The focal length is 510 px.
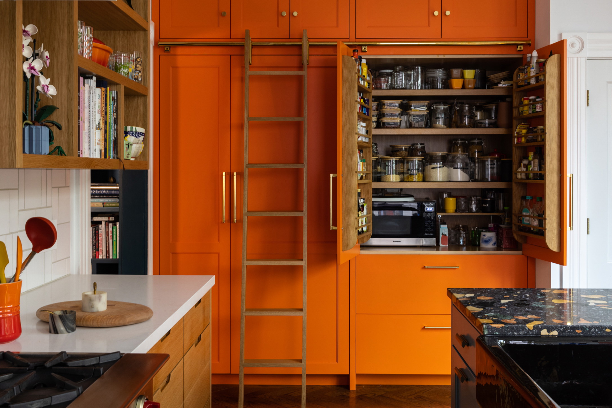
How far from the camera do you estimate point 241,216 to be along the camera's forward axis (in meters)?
3.19

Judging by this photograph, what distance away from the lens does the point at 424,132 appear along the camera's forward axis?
3234mm

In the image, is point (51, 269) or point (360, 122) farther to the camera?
point (360, 122)

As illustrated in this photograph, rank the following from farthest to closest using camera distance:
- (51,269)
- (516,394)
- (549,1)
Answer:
(549,1) > (51,269) > (516,394)

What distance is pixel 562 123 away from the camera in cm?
278

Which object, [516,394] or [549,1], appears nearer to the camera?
[516,394]

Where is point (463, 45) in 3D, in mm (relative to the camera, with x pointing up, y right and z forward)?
(980, 972, 3157)

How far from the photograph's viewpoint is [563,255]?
111 inches

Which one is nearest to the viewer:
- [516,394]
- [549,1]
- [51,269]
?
[516,394]

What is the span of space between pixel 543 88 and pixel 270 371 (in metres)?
2.35

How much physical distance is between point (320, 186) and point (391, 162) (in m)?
0.51

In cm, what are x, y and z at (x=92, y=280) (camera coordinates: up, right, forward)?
(-33, -91, 215)

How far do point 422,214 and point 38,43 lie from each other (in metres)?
2.37

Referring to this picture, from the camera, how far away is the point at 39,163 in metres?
1.42

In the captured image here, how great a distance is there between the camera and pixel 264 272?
10.4 ft

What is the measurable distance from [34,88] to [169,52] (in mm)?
1762

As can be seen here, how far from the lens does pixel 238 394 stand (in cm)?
304

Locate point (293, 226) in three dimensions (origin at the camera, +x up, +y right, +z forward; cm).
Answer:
(-14, -8, 317)

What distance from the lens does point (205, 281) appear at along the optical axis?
217 cm

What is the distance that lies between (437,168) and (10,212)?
2434mm

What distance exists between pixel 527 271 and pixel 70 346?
8.91 ft

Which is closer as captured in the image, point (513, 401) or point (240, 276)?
point (513, 401)

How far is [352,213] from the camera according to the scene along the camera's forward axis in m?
2.82
